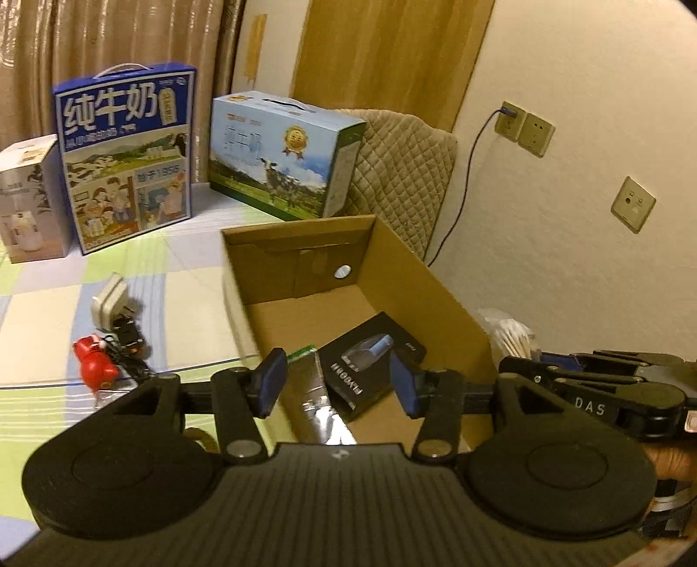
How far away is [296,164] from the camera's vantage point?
0.541 m

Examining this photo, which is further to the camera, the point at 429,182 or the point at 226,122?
the point at 429,182

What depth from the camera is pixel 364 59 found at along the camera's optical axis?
62.3cm

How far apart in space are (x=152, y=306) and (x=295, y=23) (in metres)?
0.643

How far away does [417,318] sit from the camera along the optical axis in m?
0.407

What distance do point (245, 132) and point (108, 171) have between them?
26.3cm

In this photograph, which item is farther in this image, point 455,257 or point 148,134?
point 455,257

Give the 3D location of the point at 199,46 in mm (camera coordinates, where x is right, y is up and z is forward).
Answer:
(-585, 956, 1006)

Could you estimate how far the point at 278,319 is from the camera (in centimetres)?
43.9

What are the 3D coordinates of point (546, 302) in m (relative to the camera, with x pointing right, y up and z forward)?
(0.520, -0.066, 0.699)

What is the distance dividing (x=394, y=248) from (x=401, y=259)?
1.9 cm

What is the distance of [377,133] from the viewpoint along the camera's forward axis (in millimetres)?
731

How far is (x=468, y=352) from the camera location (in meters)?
0.332

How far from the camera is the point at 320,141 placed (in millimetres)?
500

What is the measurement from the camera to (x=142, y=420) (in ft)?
0.205

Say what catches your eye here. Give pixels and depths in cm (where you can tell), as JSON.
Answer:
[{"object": "socket", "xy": [507, 124], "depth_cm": 70.5}, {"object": "tall blue milk carton", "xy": [126, 157], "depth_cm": 39.8}, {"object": "small white box", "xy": [32, 199]}, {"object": "light blue milk carton", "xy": [283, 152], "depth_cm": 53.9}, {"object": "quilted beige cover", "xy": [404, 174], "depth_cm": 83.2}]

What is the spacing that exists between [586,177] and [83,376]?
3.104 feet

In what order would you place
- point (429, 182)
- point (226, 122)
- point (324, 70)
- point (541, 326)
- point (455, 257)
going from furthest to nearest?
point (455, 257) → point (429, 182) → point (541, 326) → point (324, 70) → point (226, 122)
